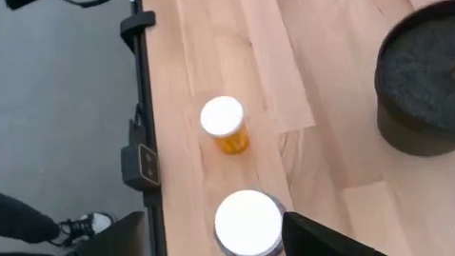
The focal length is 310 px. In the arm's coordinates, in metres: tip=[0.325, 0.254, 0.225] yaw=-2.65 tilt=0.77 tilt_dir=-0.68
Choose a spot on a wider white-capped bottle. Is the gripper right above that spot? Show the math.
Wider white-capped bottle: pixel (247, 226)
Going straight down, the gripper lands at: (266, 250)
Offset right in the image ≈ -0.012 m
Offset up in the image ≈ 0.019 m
Image right, in the arm's axes = (cos(yaw), sin(yaw)) = (cos(-2.65), sin(-2.65)) = (-0.882, -0.472)
Image up, in the arm's axes = (-sin(yaw), cos(yaw)) = (0.472, -0.882)
Move = offset right × image right + offset up × image up = -0.012 × (-0.882, -0.472) + 0.019 × (0.472, -0.882) = (0.020, -0.011) m
Target = tip + move = (0.325, 0.254) + (0.020, -0.011) = (0.345, 0.243) m
Length of the move = √(0.020² + (-0.011)²) = 0.023 m
Lined up (within 0.02 m)? 0.023 ≥ 0.02, so no
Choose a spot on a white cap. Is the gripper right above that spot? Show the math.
White cap: pixel (224, 123)
Going straight down, the gripper lands at: (266, 250)
Offset right in the image ≈ -0.037 m
Offset up in the image ≈ 0.131 m
Image right, in the arm's axes = (cos(yaw), sin(yaw)) = (cos(-2.65), sin(-2.65)) = (-0.882, -0.472)
Image up, in the arm's axes = (-sin(yaw), cos(yaw)) = (0.472, -0.882)
Move = offset right × image right + offset up × image up = -0.037 × (-0.882, -0.472) + 0.131 × (0.472, -0.882) = (0.094, -0.098) m
Target = tip + move = (0.325, 0.254) + (0.094, -0.098) = (0.419, 0.156) m
Length of the move = √(0.094² + (-0.098)²) = 0.136 m
Lined up (within 0.02 m)? 0.136 ≥ 0.02, so no
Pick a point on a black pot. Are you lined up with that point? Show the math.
Black pot: pixel (438, 84)
Going straight down, the gripper lands at: (266, 250)
Offset right in the image ≈ 0.140 m
Offset up in the image ≈ 0.127 m
Image right, in the arm's axes = (cos(yaw), sin(yaw)) = (cos(-2.65), sin(-2.65)) = (-0.882, -0.472)
Image up, in the arm's axes = (-sin(yaw), cos(yaw)) = (0.472, -0.882)
Move = offset right × image right + offset up × image up = 0.140 × (-0.882, -0.472) + 0.127 × (0.472, -0.882) = (-0.064, -0.178) m
Target = tip + move = (0.325, 0.254) + (-0.064, -0.178) = (0.261, 0.076) m
Length of the move = √((-0.064)² + (-0.178)²) = 0.189 m
Lined up (within 0.02 m)? 0.189 ≥ 0.02, so no
